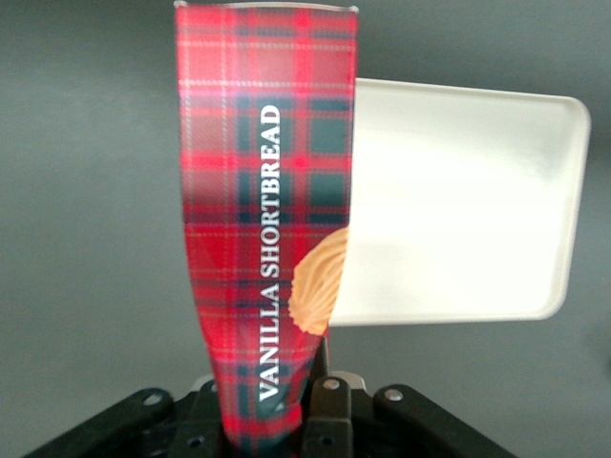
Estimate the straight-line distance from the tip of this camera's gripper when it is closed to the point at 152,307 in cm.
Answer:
27.8

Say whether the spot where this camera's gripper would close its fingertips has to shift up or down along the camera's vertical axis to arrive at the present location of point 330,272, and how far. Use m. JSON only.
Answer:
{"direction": "up", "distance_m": 0.043}

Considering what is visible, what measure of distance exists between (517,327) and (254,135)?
1.638 feet

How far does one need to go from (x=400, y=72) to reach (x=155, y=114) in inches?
10.14

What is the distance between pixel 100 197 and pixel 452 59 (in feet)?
1.299

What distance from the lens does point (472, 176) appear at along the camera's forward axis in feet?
1.396

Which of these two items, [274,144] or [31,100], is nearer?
[274,144]

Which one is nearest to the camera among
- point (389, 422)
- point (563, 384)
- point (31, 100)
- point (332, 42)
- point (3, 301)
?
point (332, 42)

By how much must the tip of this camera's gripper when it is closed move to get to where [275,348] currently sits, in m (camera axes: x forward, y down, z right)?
(-0.072, -0.024, 0.004)

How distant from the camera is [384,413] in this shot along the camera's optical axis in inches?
4.07

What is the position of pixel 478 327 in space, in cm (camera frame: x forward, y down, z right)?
(46.1, 11.7, 21.3)

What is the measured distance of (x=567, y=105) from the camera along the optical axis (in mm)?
430

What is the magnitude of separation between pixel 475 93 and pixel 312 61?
1.307 ft

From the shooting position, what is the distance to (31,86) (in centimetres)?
34.4

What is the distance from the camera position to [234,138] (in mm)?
82

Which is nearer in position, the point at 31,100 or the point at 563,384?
the point at 31,100

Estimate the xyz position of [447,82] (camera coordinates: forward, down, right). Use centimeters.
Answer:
(40.4, -16.6, 15.2)

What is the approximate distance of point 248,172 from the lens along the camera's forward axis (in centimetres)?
8.4

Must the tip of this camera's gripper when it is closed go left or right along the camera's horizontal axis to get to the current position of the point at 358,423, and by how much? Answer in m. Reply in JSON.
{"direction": "right", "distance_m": 0.027}

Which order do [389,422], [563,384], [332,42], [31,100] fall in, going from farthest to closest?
[563,384] > [31,100] > [389,422] > [332,42]

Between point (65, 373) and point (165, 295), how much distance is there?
0.134 meters

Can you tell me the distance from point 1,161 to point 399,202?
0.401 meters

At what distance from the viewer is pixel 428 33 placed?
0.392 metres

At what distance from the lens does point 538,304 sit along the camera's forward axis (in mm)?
471

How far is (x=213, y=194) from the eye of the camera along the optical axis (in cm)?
8.4

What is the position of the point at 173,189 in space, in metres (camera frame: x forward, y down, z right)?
(0.378, -0.046, -0.138)

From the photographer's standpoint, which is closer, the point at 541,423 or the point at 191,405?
the point at 191,405
